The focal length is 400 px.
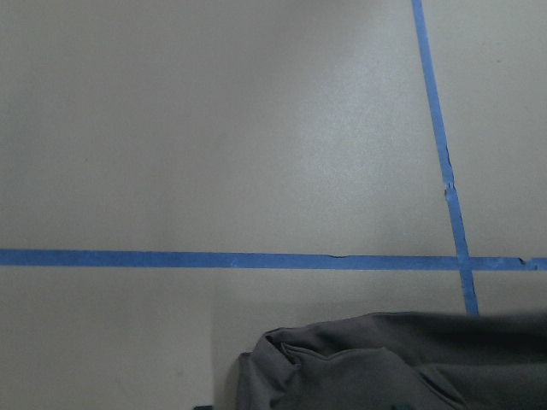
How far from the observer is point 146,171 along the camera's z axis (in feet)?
0.884

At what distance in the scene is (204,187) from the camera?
0.890 ft

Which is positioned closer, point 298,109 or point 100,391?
point 100,391

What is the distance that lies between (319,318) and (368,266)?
0.167 feet

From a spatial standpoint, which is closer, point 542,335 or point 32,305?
point 32,305

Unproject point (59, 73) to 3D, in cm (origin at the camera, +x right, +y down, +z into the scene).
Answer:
(-15.3, -9.5, 28.2)

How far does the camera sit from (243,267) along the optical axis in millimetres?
259

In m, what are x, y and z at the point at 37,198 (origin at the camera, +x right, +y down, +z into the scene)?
(-0.151, -0.006, 0.252)

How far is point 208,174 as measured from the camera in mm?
275

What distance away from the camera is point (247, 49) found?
31.4cm

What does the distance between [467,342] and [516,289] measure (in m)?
0.062

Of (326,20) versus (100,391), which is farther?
(326,20)

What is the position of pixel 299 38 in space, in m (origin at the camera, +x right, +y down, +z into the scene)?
(0.021, -0.139, 0.327)

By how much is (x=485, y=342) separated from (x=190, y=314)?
196 mm

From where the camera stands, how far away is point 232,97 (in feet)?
0.976

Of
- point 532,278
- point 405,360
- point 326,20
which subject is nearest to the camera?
point 405,360

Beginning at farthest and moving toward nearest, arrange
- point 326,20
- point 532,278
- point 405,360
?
point 326,20, point 532,278, point 405,360

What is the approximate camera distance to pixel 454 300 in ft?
0.911

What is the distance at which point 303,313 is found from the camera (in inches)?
10.08

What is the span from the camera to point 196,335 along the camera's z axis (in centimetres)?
24.2

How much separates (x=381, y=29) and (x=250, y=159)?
175 mm

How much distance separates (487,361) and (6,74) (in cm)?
38.2
